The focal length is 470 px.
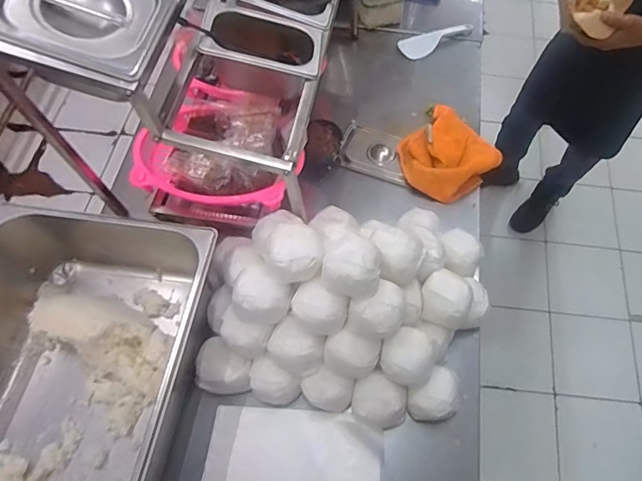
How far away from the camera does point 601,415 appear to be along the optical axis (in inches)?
58.04

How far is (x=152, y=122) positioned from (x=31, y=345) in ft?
1.43

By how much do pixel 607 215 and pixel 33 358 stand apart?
193.0 cm

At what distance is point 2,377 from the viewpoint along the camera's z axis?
789mm

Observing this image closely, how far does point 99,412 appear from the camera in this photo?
766 millimetres

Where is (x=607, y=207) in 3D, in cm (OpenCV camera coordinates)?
(120.5, -14.2, 181.3)

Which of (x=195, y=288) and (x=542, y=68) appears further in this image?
(x=542, y=68)

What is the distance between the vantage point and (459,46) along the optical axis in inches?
44.29

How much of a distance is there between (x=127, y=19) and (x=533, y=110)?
1.26 m

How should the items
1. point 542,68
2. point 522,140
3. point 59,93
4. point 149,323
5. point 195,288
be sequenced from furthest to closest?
point 59,93
point 522,140
point 542,68
point 149,323
point 195,288

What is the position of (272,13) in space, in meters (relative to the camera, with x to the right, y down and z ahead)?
(-0.070, -0.365, 0.799)

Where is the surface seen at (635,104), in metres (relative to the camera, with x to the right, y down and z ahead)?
(0.866, -0.375, 1.186)

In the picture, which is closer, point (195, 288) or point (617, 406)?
point (195, 288)

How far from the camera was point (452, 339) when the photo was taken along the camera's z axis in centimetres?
74.7

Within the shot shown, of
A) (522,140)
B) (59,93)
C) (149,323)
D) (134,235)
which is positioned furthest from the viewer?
(59,93)

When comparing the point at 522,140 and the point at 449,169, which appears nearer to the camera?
the point at 449,169

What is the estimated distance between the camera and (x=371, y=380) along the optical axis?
68.7cm

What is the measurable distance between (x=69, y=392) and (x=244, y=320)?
0.31 m

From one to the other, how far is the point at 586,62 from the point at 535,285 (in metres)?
0.85

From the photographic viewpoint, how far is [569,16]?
85.4 centimetres

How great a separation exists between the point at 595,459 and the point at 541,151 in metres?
1.16

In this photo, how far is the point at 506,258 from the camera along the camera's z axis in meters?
1.85

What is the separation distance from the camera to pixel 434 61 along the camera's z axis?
1152 millimetres
